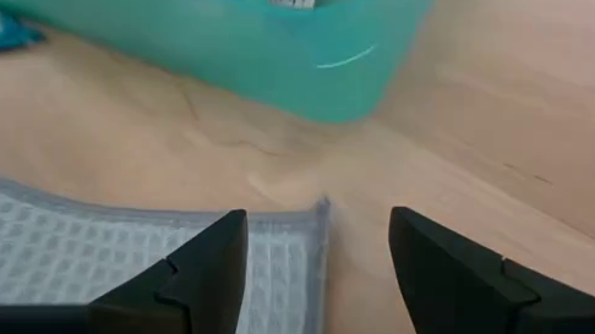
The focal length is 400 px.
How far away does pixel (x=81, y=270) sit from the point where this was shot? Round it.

0.14 metres, roughly.

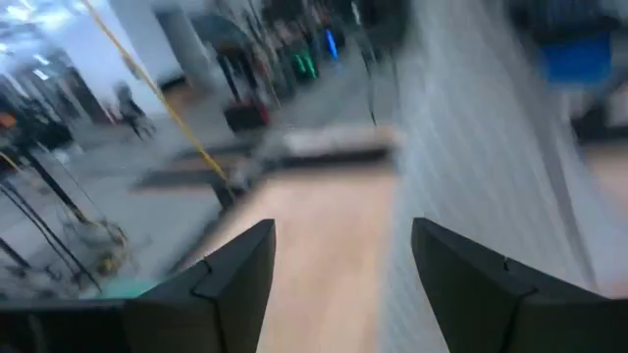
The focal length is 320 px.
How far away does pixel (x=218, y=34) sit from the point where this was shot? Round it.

3.77 metres, roughly.

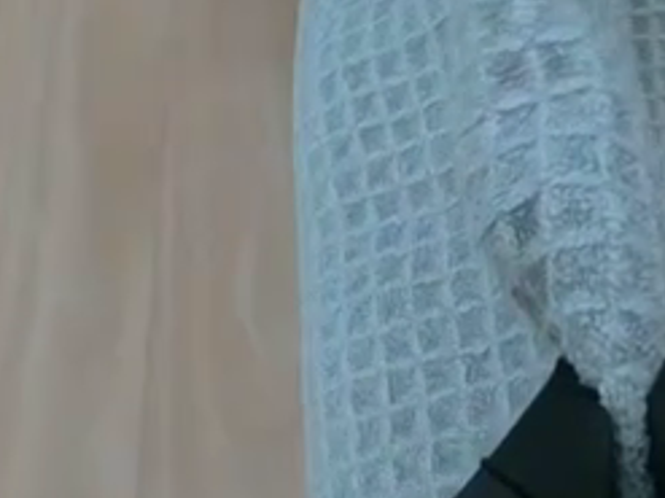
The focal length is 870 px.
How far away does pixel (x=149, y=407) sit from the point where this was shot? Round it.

0.19 metres, roughly.

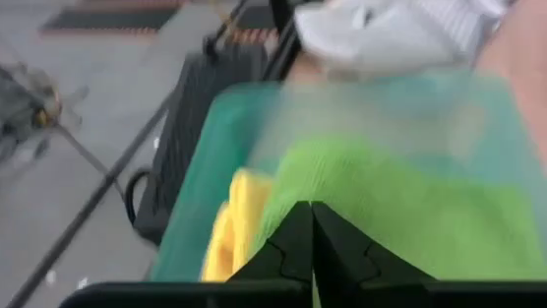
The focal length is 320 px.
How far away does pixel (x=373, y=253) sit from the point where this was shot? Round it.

0.07 metres, roughly.

